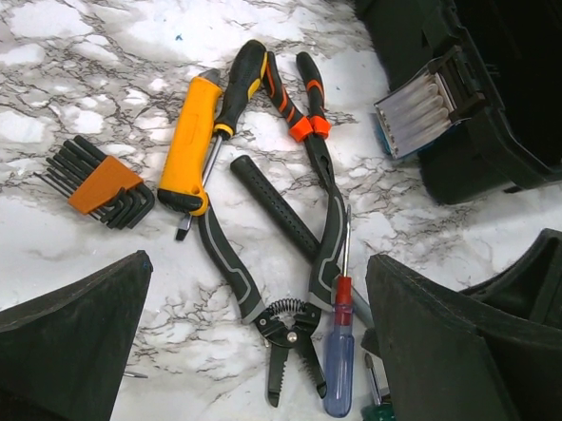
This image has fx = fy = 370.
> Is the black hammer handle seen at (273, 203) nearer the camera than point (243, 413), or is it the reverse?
Point (243, 413)
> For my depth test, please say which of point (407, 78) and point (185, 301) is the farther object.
Point (407, 78)
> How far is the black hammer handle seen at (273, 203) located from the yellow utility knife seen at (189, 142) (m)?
0.082 meters
